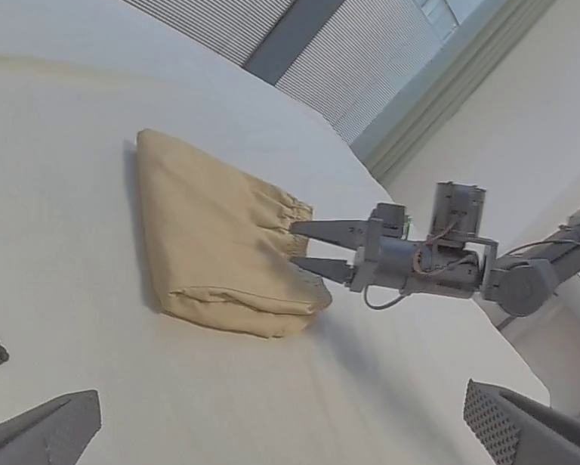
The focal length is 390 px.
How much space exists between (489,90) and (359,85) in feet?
2.72

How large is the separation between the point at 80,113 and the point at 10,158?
0.15 meters

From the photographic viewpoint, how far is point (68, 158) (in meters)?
0.36

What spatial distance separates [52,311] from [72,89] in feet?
1.08

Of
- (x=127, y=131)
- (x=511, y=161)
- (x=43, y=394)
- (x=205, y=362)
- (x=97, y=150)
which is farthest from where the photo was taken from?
(x=511, y=161)

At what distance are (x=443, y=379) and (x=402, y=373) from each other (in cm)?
13.2

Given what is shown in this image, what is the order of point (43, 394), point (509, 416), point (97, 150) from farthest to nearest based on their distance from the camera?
point (97, 150) → point (43, 394) → point (509, 416)

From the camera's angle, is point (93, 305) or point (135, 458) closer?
point (135, 458)

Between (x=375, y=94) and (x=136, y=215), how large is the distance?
5.830 feet

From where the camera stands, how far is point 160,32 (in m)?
0.94

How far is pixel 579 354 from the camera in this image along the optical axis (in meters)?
2.15

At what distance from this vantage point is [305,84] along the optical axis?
163.5cm

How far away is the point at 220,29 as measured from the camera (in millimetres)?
1350

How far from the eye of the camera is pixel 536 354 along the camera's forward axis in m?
2.31

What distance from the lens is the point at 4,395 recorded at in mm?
189

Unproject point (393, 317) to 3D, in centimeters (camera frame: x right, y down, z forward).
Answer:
(17.6, 14.4, 65.1)

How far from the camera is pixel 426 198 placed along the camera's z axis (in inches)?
84.93

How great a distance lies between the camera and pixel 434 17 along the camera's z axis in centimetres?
171.0

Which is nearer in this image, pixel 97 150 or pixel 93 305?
pixel 93 305

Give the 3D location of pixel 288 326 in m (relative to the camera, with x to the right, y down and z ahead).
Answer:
(-0.001, 0.101, 0.418)

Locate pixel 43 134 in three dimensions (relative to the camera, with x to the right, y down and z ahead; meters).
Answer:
(-0.255, -0.097, 0.352)

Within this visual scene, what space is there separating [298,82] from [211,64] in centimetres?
63.2

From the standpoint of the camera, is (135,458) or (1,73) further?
(1,73)
